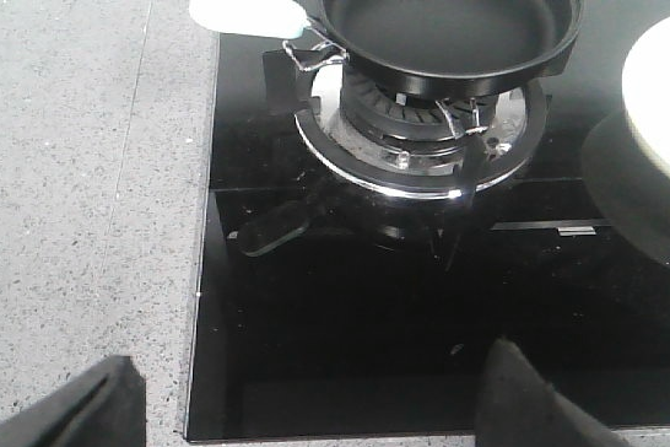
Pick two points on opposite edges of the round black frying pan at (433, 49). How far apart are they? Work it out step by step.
True size ≈ 12.7 cm
Edge pixels: (347, 49), (569, 49)
Size in pixels = 569 − 347 = 222 px
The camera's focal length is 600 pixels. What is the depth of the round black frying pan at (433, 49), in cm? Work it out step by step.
Distance = focal length × true size / size in pixels = 600 × 12.7 / 222 = 34.3 cm
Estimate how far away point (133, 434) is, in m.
0.103
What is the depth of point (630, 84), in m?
0.383
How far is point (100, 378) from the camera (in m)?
0.095
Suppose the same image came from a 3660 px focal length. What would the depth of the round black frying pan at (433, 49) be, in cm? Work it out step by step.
Distance = focal length × true size / size in pixels = 3660 × 12.7 / 222 = 209.4 cm
